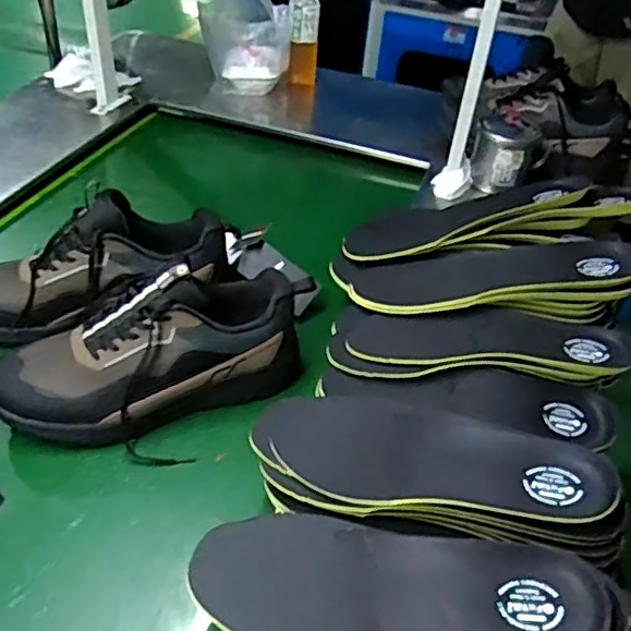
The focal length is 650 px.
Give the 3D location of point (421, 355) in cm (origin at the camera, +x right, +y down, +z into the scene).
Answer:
(11.2, 4.3, 68.3)

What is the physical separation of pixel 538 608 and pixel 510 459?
0.384ft

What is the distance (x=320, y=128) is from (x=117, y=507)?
1.144 m

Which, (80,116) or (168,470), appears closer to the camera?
(168,470)

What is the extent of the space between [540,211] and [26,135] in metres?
0.861

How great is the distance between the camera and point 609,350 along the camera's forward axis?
65.0cm

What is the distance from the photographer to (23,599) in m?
0.546

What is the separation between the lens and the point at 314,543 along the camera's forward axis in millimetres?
508

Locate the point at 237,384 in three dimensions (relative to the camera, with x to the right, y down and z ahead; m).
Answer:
(-0.085, 0.074, 0.700)

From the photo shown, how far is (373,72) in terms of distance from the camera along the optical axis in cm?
244.3

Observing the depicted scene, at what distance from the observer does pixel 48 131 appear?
113.6cm

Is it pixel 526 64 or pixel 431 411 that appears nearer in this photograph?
pixel 431 411

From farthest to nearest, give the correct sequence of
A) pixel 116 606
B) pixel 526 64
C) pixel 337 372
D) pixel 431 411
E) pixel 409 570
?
pixel 526 64 → pixel 337 372 → pixel 431 411 → pixel 116 606 → pixel 409 570

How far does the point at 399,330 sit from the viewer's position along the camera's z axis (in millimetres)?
717

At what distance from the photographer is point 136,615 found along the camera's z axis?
543mm

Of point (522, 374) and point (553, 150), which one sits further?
point (553, 150)

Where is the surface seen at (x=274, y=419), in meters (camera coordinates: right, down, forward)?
(-0.039, 0.098, 0.612)

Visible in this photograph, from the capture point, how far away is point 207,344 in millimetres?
652

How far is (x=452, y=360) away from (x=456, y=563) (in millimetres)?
244

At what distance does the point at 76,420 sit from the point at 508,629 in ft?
1.418

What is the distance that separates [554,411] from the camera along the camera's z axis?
63.6cm

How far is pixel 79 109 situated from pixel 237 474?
0.849 metres

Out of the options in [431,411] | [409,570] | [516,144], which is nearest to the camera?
[409,570]
